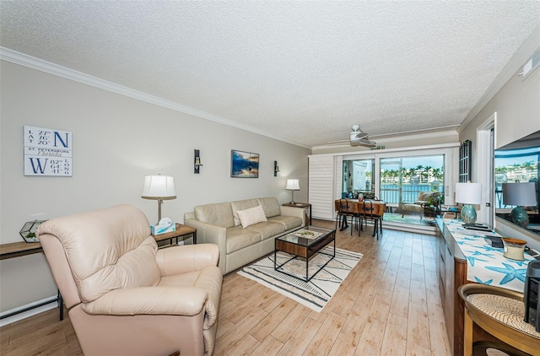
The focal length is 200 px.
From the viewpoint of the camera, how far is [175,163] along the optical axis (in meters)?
3.13

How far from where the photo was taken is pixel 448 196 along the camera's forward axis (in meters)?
4.65

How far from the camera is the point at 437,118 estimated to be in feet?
12.0

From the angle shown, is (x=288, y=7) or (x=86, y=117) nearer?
(x=288, y=7)

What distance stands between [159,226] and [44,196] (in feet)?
3.71

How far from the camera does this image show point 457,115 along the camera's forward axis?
349cm

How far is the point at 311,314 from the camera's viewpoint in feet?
6.45

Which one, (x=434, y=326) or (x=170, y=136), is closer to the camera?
(x=434, y=326)

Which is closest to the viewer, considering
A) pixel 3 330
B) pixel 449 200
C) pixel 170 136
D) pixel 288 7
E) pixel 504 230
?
pixel 288 7

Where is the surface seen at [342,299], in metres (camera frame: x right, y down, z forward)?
(0.81, 1.36, 2.21)

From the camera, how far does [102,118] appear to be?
241 centimetres

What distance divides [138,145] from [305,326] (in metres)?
2.94

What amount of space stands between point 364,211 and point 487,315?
3837 mm

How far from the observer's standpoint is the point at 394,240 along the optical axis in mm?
4328

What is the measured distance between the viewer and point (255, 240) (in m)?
3.11

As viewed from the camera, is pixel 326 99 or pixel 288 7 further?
pixel 326 99

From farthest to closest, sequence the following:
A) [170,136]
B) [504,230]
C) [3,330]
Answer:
[170,136], [504,230], [3,330]

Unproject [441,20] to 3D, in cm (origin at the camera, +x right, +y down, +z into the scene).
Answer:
(123, -112, 141)

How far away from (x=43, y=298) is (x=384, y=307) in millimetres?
3570

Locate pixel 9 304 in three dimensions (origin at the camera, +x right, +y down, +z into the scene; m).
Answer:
(-2.48, 1.21, 1.87)

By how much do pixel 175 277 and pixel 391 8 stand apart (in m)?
2.70

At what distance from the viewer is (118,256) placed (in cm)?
150

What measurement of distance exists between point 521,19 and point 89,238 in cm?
331
